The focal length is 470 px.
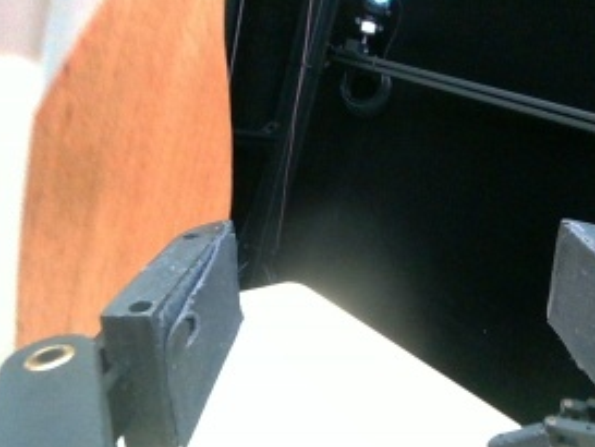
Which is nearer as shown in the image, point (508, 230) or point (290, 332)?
point (290, 332)

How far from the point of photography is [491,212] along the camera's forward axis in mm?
1177

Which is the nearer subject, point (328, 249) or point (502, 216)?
point (502, 216)

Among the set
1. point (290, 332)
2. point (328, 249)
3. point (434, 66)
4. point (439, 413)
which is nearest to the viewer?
point (439, 413)

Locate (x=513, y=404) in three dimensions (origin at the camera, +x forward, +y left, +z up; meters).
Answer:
(1.168, -0.559, -0.469)

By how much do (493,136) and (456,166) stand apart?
0.126 m

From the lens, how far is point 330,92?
1.478m

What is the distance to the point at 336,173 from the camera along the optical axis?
59.16 inches

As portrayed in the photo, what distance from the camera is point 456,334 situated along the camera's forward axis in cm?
126.6

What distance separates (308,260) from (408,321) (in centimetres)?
40.7

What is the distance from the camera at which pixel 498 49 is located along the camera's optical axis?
1.137 meters

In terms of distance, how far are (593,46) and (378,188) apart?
0.661m

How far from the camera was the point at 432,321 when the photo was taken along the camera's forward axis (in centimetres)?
131.6

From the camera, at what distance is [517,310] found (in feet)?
3.764

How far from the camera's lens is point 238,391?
458 millimetres

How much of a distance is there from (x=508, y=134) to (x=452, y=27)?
1.096 feet

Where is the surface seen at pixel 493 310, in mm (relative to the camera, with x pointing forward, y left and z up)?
(1191, -515, -229)
